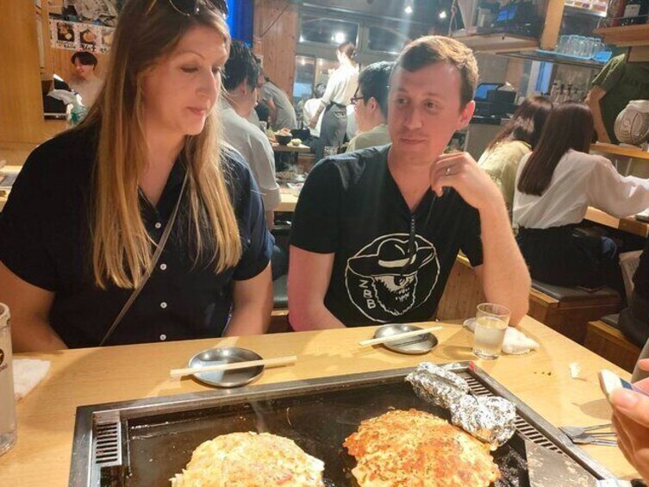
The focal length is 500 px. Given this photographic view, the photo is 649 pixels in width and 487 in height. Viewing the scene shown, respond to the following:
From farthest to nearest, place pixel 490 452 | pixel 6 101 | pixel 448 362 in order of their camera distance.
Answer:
pixel 6 101 > pixel 448 362 > pixel 490 452

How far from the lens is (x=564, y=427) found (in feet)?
3.41

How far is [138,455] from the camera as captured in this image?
2.86 ft

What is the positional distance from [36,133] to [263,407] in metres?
5.04

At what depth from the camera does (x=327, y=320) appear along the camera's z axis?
169 cm

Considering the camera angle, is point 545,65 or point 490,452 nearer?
point 490,452

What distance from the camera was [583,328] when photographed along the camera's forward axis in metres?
3.12

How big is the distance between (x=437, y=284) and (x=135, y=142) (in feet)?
3.66

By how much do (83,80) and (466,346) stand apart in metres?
6.37

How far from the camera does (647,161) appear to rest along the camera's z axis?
4.02m

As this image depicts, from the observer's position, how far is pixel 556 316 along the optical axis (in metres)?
3.01

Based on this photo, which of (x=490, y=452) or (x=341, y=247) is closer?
(x=490, y=452)

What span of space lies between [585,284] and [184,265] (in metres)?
2.73

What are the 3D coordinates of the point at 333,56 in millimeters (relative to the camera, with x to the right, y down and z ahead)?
(176, -3731, 9913)

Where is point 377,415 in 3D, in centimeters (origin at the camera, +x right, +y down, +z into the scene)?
(11, 36, 105)

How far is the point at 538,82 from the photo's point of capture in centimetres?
942

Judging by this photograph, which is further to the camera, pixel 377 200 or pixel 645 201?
pixel 645 201

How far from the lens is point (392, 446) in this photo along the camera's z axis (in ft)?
3.13

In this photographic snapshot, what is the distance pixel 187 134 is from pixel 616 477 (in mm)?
1332

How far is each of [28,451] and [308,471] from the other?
0.48m

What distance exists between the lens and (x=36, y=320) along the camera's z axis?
1.39 metres

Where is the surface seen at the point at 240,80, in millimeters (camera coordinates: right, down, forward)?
(-554, -1082, 3317)

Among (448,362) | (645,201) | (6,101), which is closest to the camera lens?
(448,362)
